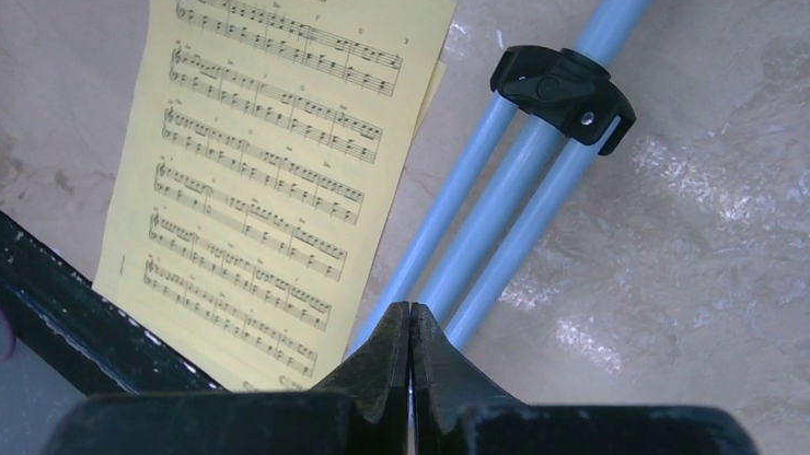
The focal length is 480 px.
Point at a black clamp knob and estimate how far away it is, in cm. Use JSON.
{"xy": [558, 85], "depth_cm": 18.7}
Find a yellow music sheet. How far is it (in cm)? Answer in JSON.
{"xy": [285, 73], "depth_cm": 29.9}
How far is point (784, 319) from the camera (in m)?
0.234
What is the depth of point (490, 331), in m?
0.292
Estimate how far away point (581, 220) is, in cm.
25.8
